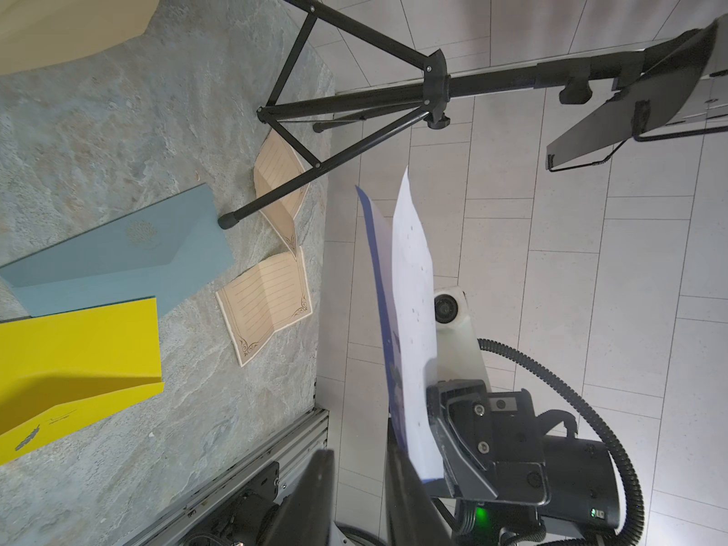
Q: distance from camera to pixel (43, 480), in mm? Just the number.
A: 265
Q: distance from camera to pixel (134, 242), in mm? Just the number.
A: 324
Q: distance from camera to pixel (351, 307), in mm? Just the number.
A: 747
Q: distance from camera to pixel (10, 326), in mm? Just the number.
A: 242
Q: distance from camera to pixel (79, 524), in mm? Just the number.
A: 292
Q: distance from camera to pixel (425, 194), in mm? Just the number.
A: 687
